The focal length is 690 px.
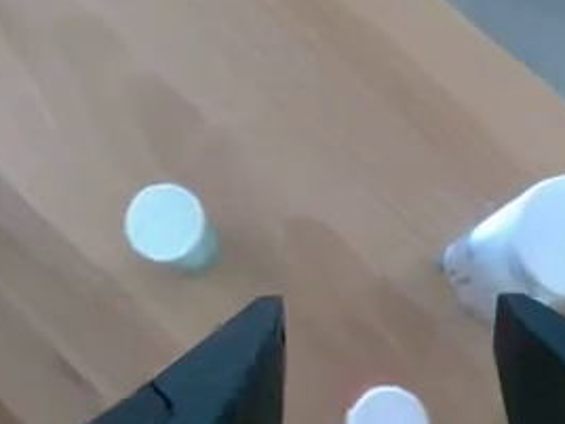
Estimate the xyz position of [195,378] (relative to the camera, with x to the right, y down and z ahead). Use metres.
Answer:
(-0.009, 0.018, 0.076)

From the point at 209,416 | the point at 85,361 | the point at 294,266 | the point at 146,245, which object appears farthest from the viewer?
the point at 85,361

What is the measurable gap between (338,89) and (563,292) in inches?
5.63

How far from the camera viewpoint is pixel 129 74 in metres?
0.31

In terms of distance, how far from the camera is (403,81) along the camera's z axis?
1.003ft

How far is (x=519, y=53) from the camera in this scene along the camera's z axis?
129.2 centimetres

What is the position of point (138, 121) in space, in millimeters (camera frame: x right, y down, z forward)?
(-62, -40, 305)

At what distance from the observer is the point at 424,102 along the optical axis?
0.30m

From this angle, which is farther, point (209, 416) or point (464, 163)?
point (464, 163)

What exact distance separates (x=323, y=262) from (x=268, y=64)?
9.3cm

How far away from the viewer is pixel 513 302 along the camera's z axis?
0.10 m

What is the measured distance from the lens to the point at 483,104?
11.92 inches

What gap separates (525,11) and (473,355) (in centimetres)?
119.6

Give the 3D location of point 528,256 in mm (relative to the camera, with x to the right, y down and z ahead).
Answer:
(77, 14, 206)

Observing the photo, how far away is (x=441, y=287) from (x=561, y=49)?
1170 millimetres

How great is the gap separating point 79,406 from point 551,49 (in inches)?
46.09

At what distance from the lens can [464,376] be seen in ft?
0.92

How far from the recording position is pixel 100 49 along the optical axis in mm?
311

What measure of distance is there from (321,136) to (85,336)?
0.22m

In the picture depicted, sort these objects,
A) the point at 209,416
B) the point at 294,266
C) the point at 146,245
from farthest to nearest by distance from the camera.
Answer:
the point at 294,266
the point at 146,245
the point at 209,416

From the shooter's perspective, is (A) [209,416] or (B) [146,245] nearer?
(A) [209,416]

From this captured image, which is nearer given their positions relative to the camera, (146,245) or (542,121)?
(146,245)

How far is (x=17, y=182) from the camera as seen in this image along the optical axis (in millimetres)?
302
